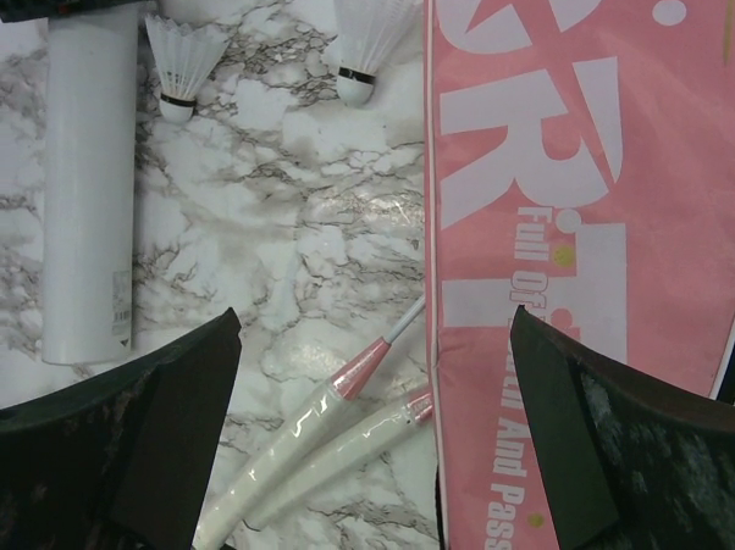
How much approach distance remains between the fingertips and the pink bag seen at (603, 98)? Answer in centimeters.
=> Roughly 14.7 centimeters.
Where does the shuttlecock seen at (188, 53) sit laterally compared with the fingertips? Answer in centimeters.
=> 15.6 centimeters left to line up with the shuttlecock seen at (188, 53).
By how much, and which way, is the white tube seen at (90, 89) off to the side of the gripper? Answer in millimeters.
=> About 237 millimeters left, I think.
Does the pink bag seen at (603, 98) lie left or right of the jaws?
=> Right, no doubt.
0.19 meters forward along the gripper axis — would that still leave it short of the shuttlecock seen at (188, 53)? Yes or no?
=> yes
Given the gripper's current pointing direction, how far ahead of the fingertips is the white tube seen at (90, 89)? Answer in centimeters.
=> 27.3 centimeters from the fingertips.
